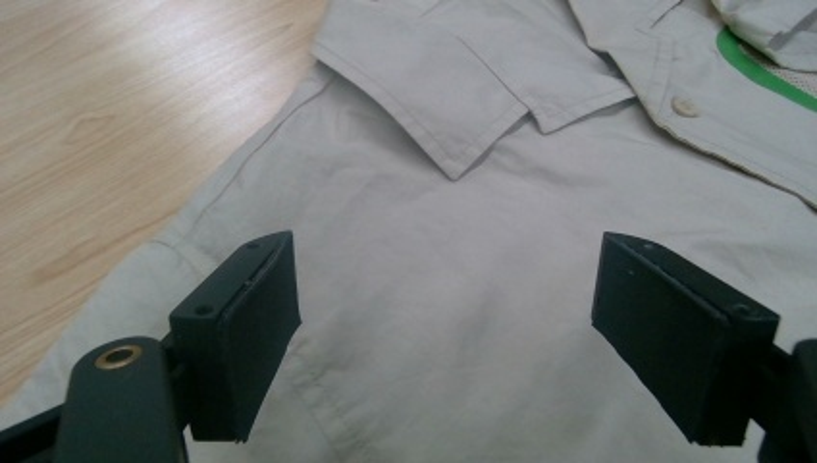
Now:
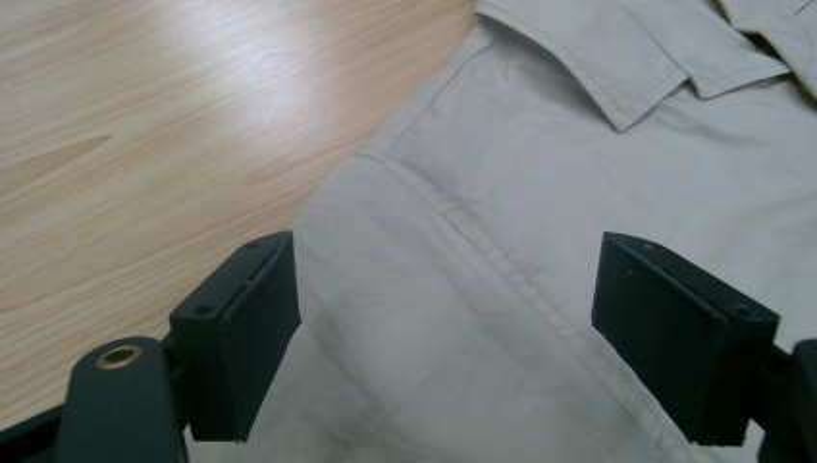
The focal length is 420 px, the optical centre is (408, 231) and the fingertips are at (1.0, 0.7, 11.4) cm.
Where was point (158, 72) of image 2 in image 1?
out of view
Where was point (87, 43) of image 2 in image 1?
out of view
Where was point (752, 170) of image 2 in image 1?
[586, 215]
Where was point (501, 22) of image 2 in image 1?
[329, 66]
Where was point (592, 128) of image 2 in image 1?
[423, 178]
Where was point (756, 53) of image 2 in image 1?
[604, 76]
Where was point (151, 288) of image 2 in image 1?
out of view
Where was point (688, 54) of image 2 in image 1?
[530, 85]
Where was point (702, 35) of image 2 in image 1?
[550, 59]
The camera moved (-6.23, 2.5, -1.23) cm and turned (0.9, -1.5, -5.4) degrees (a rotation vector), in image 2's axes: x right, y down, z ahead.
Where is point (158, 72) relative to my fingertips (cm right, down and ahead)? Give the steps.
In image 1: out of view, so can't triangulate
Depth: about 18.3 cm
Right of the camera = (x - centre x) * depth / focal length = (158 - 408) * 18.3 / 420 = -10.9 cm
Down from the camera = (y - centre y) * depth / focal length = (72 - 231) * 18.3 / 420 = -6.9 cm
From the fingertips = (right, down, depth) - fingertips = (-10.9, -6.9, 18.3) - (1.0, 0.7, 11.4) = (-11.9, -7.6, 6.9) cm
Would closing now pinch that exact spot? no
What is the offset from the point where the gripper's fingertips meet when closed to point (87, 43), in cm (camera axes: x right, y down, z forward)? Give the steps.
In image 1: out of view, so can't triangulate
Depth: about 19.3 cm
Right of the camera: about -14.9 cm
Down from the camera: about -8.8 cm
From the fingertips = (right, down, depth) - fingertips = (-14.9, -8.8, 19.3) - (1.0, 0.7, 11.4) = (-15.9, -9.5, 7.9) cm
Would closing now pinch that exact spot? no
